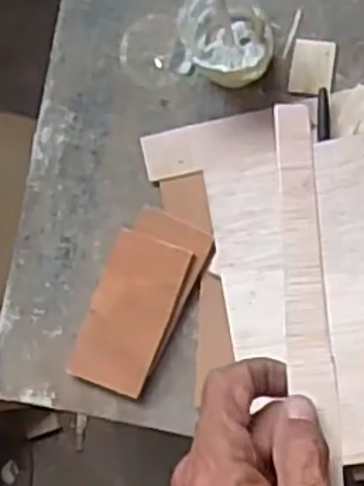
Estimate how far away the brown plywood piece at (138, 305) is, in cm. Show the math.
Edges: (156, 239), (98, 386)
Physical size ≈ 11.3 cm
Size in the image = √((156 − 98)² + (386 − 239)²) = 158 px
Focal length ≈ 820 px
Distance from the camera = focal length × physical size / size in the image = 820 × 11.3 / 158 = 58.6 cm
